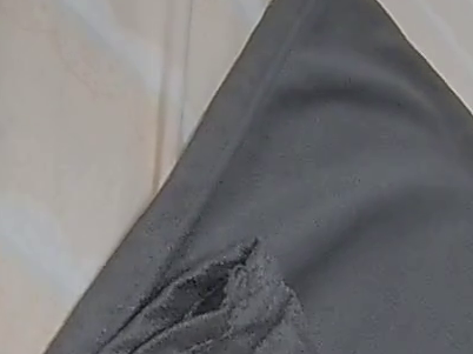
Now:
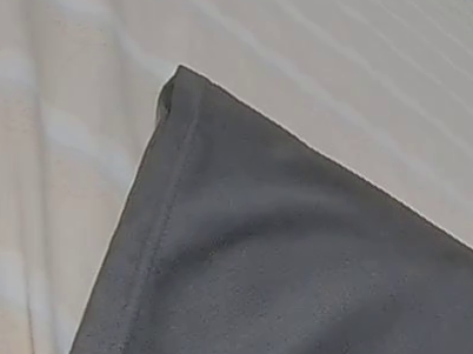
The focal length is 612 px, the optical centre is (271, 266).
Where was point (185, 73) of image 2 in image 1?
out of view
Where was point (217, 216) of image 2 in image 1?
[324, 71]
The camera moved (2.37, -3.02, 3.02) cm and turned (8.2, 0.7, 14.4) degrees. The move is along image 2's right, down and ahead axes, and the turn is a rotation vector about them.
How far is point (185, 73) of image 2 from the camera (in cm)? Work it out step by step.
Same point in image 1: out of view, so can't triangulate
Estimated depth ≈ 26.7 cm
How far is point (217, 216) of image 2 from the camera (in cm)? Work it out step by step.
Same point in image 1: (324, 71)
Lens distortion: too large to triangulate
Estimated depth ≈ 23.3 cm
